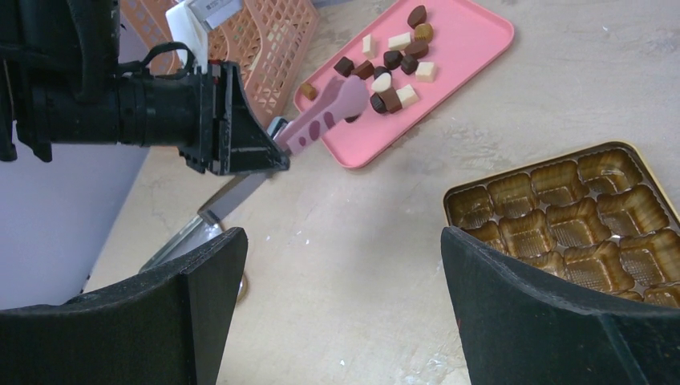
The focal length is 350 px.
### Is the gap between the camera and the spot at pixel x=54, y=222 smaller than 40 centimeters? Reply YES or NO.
NO

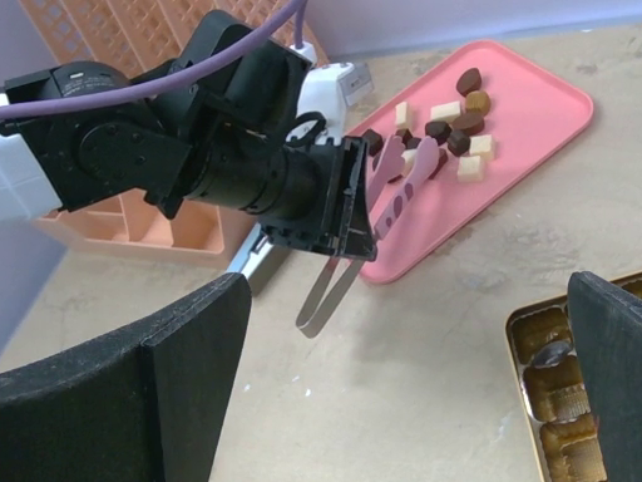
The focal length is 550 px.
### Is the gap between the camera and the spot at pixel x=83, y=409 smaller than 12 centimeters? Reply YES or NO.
YES

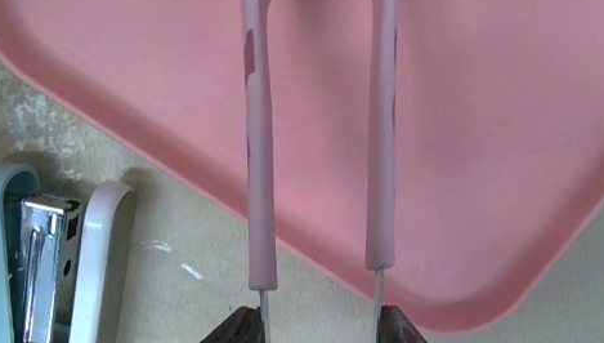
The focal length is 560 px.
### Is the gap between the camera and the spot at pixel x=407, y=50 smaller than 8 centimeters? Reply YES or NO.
NO

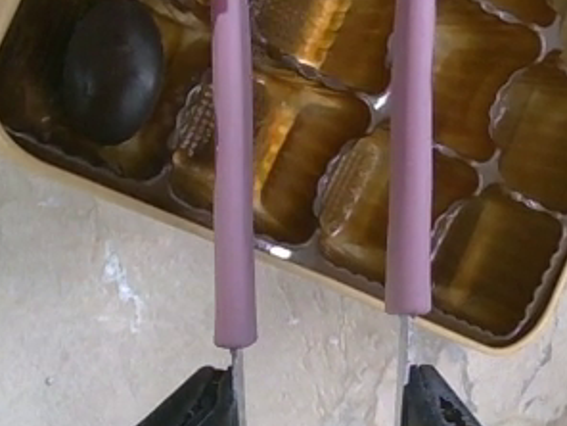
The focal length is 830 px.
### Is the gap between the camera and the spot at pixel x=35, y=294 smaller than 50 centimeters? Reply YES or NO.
YES

